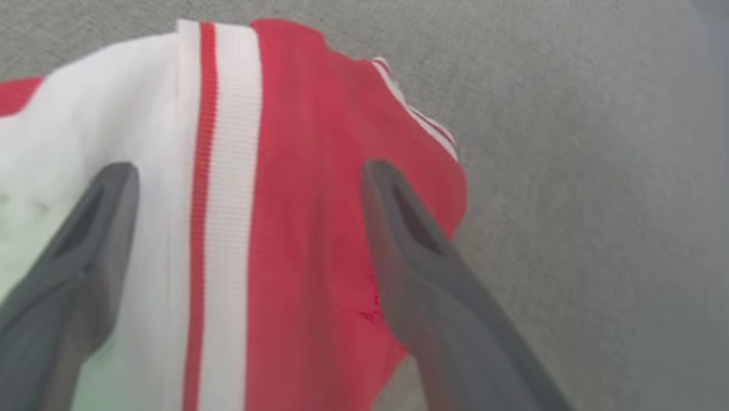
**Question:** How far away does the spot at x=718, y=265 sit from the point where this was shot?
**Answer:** The distance between the lens and the spot at x=718, y=265 is 25.0 centimeters.

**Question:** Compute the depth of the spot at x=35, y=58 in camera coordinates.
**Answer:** The distance between the lens and the spot at x=35, y=58 is 19.3 centimeters.

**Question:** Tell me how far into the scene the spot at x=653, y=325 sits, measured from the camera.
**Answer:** Measured from the camera, the spot at x=653, y=325 is 22.6 centimeters away.

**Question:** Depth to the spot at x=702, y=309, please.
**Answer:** Seen from the camera, the spot at x=702, y=309 lies at a depth of 23.7 centimeters.

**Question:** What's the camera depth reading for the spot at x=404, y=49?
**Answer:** The spot at x=404, y=49 sits 26.2 centimeters from the camera.

